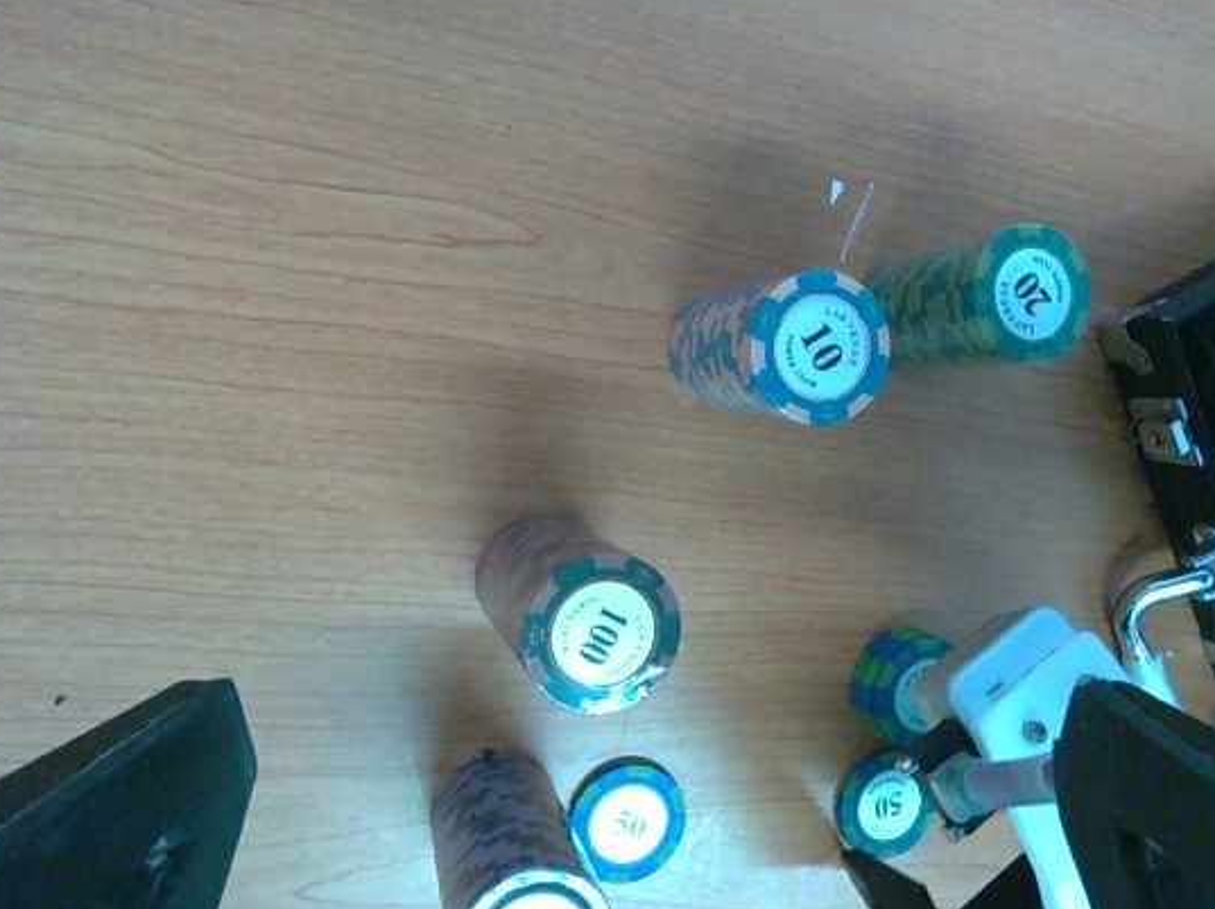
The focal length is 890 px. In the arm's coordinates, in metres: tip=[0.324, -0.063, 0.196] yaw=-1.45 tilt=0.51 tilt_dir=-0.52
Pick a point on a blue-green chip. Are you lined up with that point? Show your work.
Blue-green chip: pixel (627, 808)
Going straight down, the gripper lands at: (461, 514)
Error right in the image ≈ 0.052 m
Error up in the image ≈ -0.098 m
Image right, in the arm's axes = (cos(yaw), sin(yaw)) = (cos(-1.45), sin(-1.45)) = (0.121, -0.993)
Image up, in the arm's axes = (-sin(yaw), cos(yaw)) = (0.993, 0.121)
Move = error right × image right + error up × image up = 0.052 × (0.121, -0.993) + (-0.098) × (0.993, 0.121) = (-0.091, -0.063) m
Target = tip + move = (0.324, -0.063) + (-0.091, -0.063) = (0.233, -0.126) m
Length of the move = √((-0.091)² + (-0.063)²) = 0.111 m
Lined up (within 0.02 m)? 0.111 ≥ 0.02, so no
